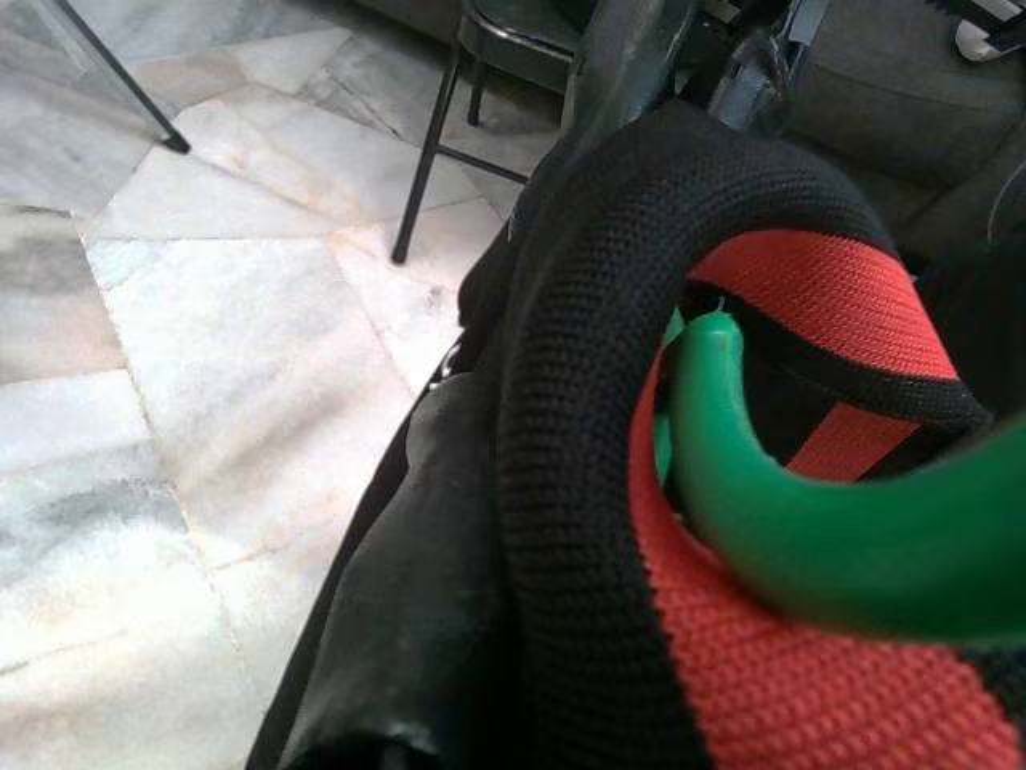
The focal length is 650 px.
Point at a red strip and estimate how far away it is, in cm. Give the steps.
Position in the image: (831, 289)
Edge pixels: (814, 342), (863, 244)
Apparent size = sqrt((863 - 814)^2 + (342 - 244)^2) = 110 px
True size: about 1.3 cm
Distance = focal length * true size / apparent size = 650 * 1.3 / 110 = 7.7 cm
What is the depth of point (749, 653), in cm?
6.3
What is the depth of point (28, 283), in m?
0.833
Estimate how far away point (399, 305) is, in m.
0.985
